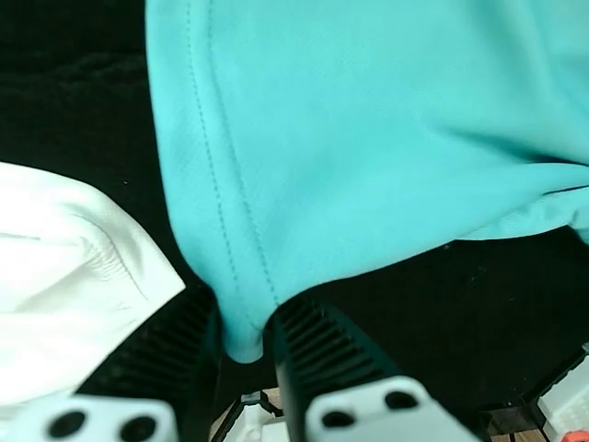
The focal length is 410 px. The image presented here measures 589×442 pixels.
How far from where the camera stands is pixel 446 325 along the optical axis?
0.246 metres

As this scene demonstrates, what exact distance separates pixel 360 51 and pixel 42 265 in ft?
0.483

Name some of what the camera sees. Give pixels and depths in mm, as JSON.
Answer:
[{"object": "teal shirt", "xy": [368, 139], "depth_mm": 158}]

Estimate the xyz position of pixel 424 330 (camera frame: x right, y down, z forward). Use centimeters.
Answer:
(7.7, 6.4, 24.6)

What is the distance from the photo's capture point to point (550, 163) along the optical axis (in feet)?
0.575

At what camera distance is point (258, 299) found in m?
0.123

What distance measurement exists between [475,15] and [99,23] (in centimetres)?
13.5

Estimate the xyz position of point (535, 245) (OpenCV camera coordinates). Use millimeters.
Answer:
(128, 13, 223)

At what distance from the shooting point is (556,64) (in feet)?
0.525

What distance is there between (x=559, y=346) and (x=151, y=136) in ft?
0.886

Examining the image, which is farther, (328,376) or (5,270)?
(5,270)

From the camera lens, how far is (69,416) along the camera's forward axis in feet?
0.236

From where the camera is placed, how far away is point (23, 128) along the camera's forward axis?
0.167 m

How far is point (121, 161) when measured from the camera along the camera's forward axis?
17.6 cm

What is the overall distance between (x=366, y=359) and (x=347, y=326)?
0.012 meters

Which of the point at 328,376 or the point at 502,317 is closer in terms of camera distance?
the point at 328,376

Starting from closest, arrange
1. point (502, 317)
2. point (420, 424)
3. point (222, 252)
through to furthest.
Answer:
point (420, 424) → point (222, 252) → point (502, 317)

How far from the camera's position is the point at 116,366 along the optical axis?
0.086 metres
